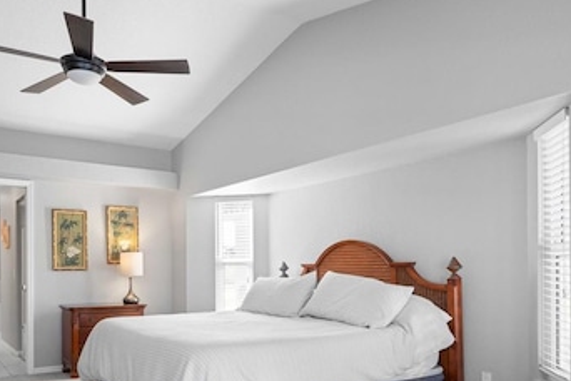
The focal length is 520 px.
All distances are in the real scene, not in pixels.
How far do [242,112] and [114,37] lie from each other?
59.2 inches

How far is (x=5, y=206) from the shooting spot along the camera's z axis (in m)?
7.51

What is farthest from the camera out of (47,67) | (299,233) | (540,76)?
(299,233)

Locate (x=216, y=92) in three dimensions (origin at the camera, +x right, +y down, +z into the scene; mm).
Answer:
(-726, -984, 5478)

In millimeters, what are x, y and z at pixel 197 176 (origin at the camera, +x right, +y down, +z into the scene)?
(-1023, -146, 6016)

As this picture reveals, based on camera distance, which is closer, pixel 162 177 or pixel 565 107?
pixel 565 107

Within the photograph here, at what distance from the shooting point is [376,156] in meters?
4.13

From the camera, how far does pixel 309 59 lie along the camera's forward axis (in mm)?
4483

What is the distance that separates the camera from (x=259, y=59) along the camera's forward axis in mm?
5038

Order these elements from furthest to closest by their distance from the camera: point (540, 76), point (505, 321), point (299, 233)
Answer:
point (299, 233) → point (505, 321) → point (540, 76)

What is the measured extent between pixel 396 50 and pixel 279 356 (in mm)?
2208

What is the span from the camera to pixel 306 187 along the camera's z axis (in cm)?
547

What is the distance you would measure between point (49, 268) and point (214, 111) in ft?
8.40

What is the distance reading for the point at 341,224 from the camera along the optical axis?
197 inches

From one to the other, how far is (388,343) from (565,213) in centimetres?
134

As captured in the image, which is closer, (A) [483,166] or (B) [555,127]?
(B) [555,127]

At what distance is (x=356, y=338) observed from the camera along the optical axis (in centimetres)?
336

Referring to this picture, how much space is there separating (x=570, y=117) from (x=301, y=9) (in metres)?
2.10

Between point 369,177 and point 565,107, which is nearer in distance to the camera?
point 565,107

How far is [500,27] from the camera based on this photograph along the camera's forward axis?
10.4 feet

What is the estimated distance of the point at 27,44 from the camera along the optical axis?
4.09 meters

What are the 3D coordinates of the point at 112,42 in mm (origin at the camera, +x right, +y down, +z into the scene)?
(-1398, -1170, 4272)

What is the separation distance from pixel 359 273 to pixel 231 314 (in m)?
1.21
